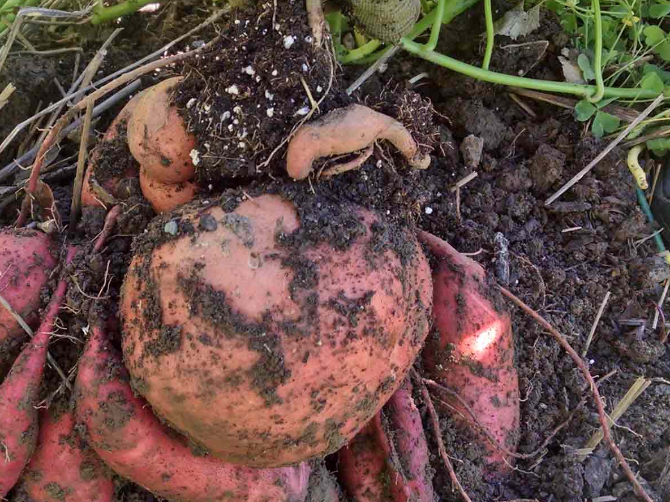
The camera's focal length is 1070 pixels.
[request] I'd like to know the distance between the long thin sweet potato at column 4, row 434 and the green vine stem at column 521, row 81. Reply in plain English.
[reply] About 0.305 m.
[request] Where along the depth axis is the green vine stem at column 521, row 81, counting from the camera? Reply in plain English.
[reply] The camera is 0.537 m from the green vine stem at column 521, row 81.
